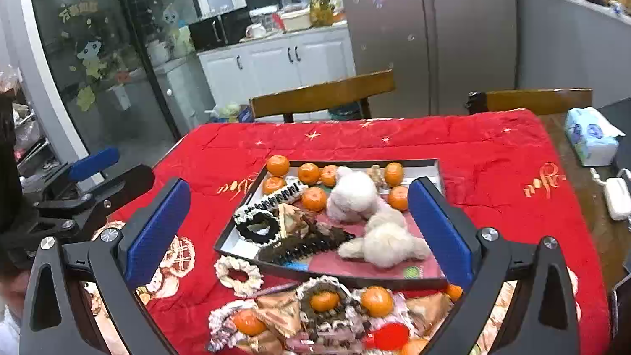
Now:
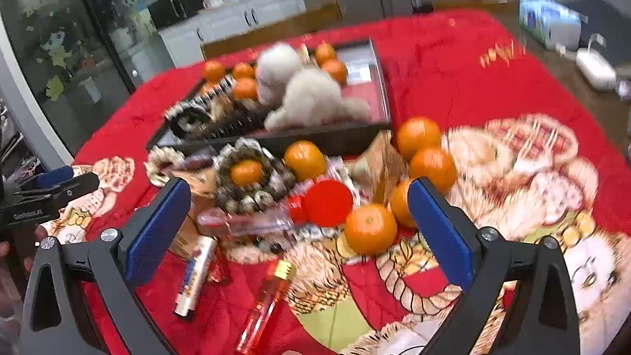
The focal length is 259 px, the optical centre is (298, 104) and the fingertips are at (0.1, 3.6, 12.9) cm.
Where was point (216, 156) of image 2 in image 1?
[299, 286]
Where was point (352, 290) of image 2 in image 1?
out of view
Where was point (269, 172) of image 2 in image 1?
[344, 304]
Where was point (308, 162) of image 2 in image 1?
[380, 304]
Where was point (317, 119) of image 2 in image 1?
[389, 265]
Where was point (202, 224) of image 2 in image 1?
[290, 346]
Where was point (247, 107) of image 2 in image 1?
[322, 232]
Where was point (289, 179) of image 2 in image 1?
[366, 321]
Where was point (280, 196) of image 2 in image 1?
[360, 336]
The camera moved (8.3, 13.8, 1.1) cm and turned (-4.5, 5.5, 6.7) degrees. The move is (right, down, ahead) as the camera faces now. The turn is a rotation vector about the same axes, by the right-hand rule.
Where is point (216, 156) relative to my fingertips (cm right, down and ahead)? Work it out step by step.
Same point in image 1: (299, 286)
Lens distortion: too large to triangulate
Depth by eye ≈ 25.1 cm
Right of the camera ≈ -8.3 cm
Down from the camera ≈ 5.3 cm
From the fingertips = (right, down, depth) − fingertips = (-8.3, 5.3, 25.1) − (0.1, 3.6, 12.9) = (-8.4, 1.7, 12.2) cm
Between the fingers? no
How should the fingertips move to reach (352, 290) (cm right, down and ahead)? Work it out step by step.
Same point in image 1: out of view, so can't triangulate
Depth by eye ≈ 14.0 cm
Right of the camera ≈ 3.7 cm
Down from the camera ≈ 12.7 cm
From the fingertips = (right, down, depth) − fingertips = (3.7, 12.7, 14.0) − (0.1, 3.6, 12.9) = (3.6, 9.1, 1.1) cm
Between the fingers? no
